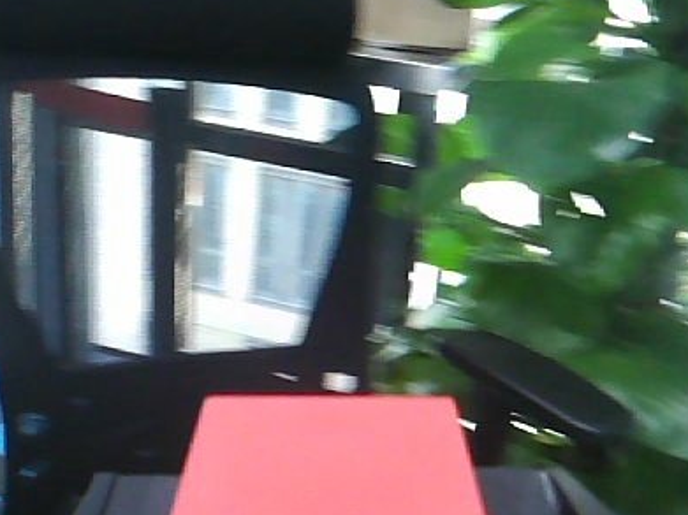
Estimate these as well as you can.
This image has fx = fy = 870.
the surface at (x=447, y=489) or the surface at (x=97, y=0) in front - The surface at (x=447, y=489)
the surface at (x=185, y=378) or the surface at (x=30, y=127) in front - The surface at (x=30, y=127)
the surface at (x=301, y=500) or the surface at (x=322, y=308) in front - The surface at (x=301, y=500)
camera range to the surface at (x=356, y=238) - 1014mm
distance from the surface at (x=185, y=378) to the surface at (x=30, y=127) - 326mm
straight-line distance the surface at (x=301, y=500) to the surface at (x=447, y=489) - 15mm
